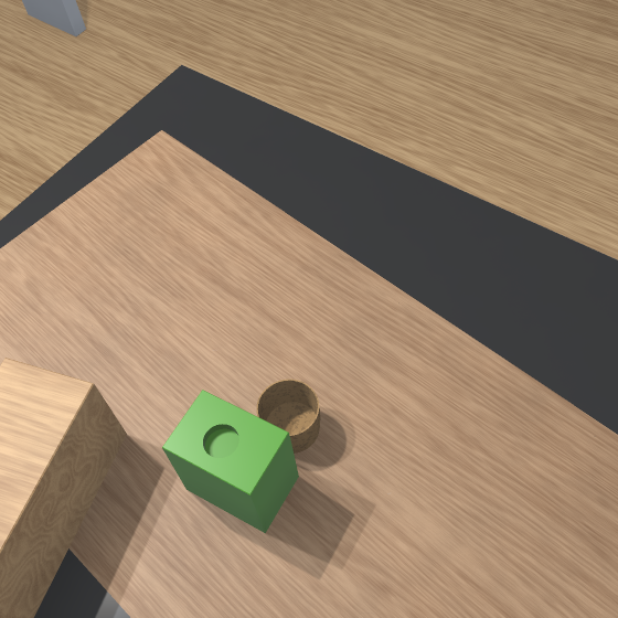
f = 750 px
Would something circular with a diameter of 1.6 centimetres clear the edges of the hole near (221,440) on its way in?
yes
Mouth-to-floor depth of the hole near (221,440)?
0.7 centimetres
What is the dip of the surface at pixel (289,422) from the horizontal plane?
0°
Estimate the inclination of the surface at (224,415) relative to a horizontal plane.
0°
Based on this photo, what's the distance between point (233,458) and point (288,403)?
10.7 centimetres
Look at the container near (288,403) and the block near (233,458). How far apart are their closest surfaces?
0.8 centimetres
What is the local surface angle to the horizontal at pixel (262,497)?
90°
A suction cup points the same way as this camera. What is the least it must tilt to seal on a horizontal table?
34°
